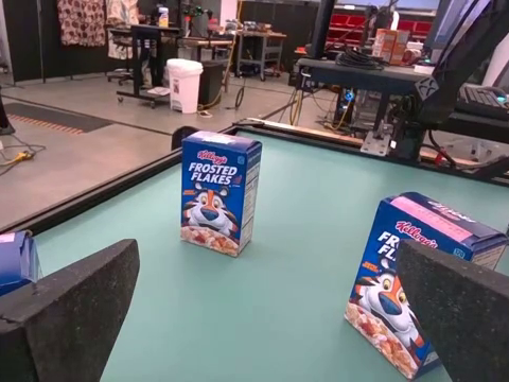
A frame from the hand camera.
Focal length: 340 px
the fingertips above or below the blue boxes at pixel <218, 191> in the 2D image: Below.
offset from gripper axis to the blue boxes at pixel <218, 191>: Left by 31 millimetres / down by 64 millimetres.
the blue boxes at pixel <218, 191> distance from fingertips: 253 millimetres.
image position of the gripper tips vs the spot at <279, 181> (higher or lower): Lower.
